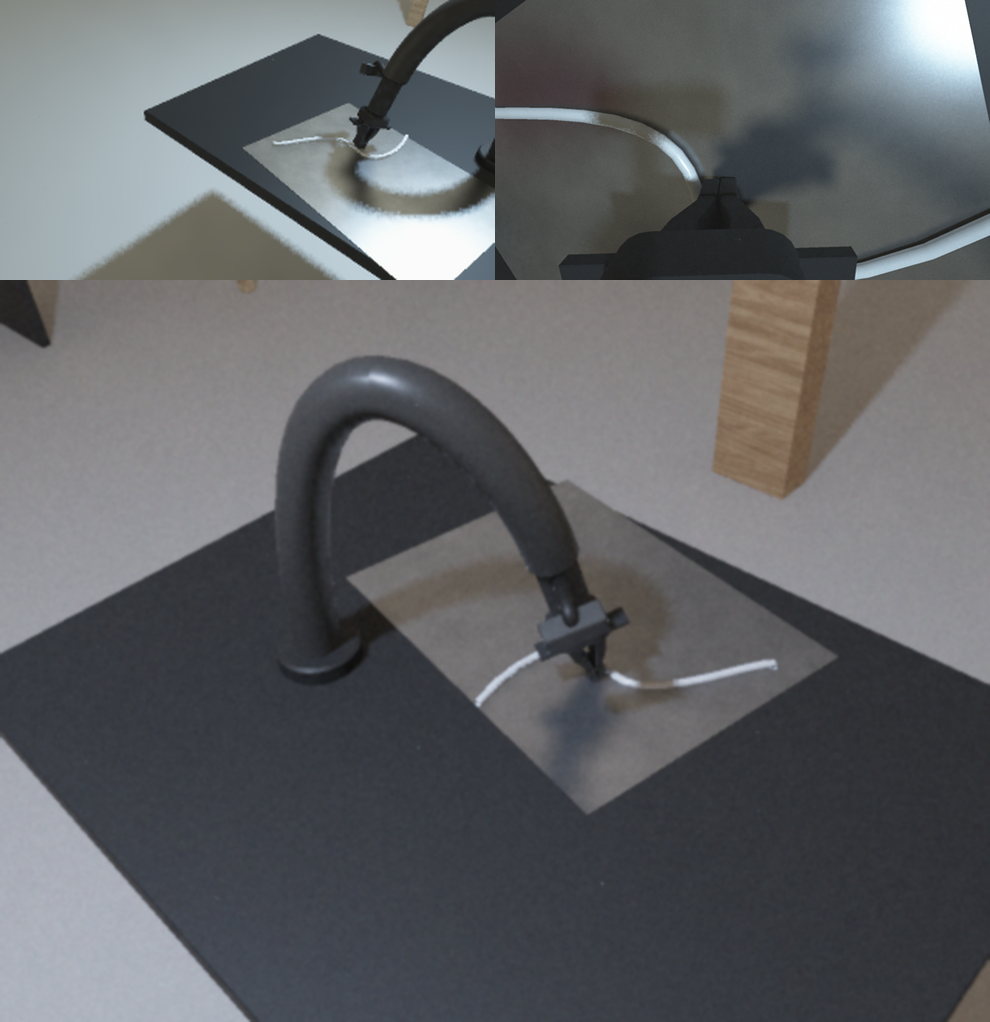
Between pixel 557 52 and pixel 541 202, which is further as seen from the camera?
pixel 541 202

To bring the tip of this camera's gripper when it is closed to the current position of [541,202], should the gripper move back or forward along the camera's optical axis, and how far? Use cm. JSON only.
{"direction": "forward", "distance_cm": 4.3}

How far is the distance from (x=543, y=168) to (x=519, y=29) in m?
0.085

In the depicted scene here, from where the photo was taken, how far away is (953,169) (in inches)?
4.46

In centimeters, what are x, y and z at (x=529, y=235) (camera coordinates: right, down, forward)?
(-15.9, 7.2, 20.0)

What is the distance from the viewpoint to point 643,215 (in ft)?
0.541

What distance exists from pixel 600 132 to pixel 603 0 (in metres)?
0.070

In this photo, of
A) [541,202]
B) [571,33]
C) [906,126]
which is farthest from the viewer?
[541,202]

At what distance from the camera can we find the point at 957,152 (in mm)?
111

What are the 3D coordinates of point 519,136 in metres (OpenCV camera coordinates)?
(-0.144, -0.002, 0.172)

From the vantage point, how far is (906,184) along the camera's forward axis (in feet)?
0.393

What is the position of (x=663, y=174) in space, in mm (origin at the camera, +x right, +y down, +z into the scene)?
(-45, 20, 152)

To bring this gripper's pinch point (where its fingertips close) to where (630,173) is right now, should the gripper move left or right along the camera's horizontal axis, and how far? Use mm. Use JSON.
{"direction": "left", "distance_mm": 55}

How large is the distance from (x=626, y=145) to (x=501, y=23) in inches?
3.83

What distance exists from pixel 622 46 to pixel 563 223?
133 millimetres

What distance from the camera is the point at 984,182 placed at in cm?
11.2

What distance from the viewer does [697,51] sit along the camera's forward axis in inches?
4.97

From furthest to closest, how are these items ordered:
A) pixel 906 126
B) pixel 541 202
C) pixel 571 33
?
1. pixel 541 202
2. pixel 571 33
3. pixel 906 126

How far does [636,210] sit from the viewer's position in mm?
165

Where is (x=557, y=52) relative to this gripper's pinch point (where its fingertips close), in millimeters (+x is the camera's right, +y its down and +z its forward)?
(-90, -80, 4)

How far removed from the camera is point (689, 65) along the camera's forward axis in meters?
0.129

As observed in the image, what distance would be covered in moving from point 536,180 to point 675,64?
0.133 meters

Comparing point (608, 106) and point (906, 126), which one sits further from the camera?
point (608, 106)

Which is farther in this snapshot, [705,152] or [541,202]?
[541,202]

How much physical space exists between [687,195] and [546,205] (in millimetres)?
110

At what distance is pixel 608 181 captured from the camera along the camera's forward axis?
0.164m

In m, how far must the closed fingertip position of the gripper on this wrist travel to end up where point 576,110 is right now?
0.095
